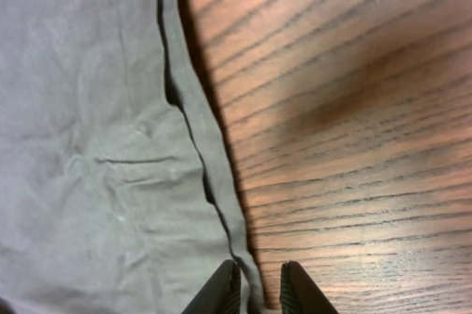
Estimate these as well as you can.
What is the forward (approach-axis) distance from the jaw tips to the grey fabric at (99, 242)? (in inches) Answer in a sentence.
Only counting the approach direction, the grey fabric at (99, 242) is forward of the fingertip plane by 3.3in.
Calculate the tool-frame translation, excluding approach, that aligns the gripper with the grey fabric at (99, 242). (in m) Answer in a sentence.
To line the gripper up with the grey fabric at (99, 242) in its own frame, it should move 0.104m left and 0.056m down.
